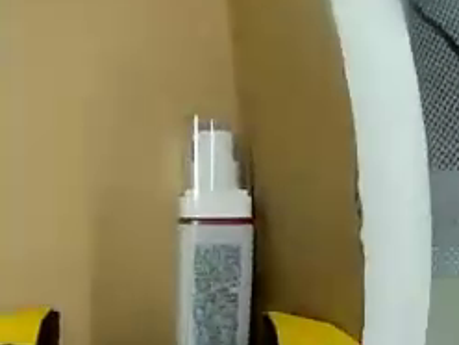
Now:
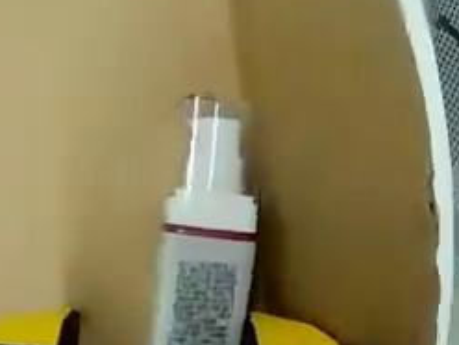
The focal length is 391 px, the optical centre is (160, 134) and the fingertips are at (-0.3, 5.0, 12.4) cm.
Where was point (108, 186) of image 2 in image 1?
[127, 188]
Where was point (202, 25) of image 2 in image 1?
[208, 49]
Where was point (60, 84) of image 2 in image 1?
[90, 101]
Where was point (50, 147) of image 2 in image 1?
[82, 154]
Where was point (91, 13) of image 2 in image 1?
[116, 40]
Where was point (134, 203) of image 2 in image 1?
[151, 201]
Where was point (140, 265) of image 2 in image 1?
[157, 251]
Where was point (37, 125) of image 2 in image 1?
[72, 135]
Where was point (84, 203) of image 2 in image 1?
[106, 203]
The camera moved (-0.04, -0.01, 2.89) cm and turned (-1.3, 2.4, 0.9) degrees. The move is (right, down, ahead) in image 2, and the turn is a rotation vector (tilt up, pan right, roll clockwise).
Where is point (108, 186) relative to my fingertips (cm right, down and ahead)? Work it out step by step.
Same point in image 1: (127, 188)
Lens distortion: small
With the camera's turn undone = (127, 188) rotated by (1.3, -2.4, -0.9) degrees = (111, 180)
Disparity in y = 180 - 186 = -6 px, too small to triangulate
Depth: about 13.6 cm
Right of the camera = (x - centre x) * depth / focal length = (108 - 160) * 13.6 / 391 = -1.8 cm
Down from the camera = (y - centre y) * depth / focal length = (186 - 134) * 13.6 / 391 = 1.8 cm
Offset = (right, down, depth) - fingertips = (-1.8, 1.8, 13.6) - (-0.3, 5.0, 12.4) = (-1.5, -3.2, 1.2) cm
Would closing now pinch that exact spot? no
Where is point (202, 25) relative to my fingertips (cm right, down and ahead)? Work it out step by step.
Same point in image 1: (208, 49)
Lens distortion: too large to triangulate
Depth: about 15.0 cm
Right of the camera = (x - centre x) * depth / focal length = (202 - 160) * 15.0 / 391 = 1.6 cm
Down from the camera = (y - centre y) * depth / focal length = (25 - 134) * 15.0 / 391 = -4.2 cm
Offset = (right, down, depth) - fingertips = (1.6, -4.2, 15.0) - (-0.3, 5.0, 12.4) = (1.9, -9.2, 2.6) cm
Would closing now pinch that exact spot? no
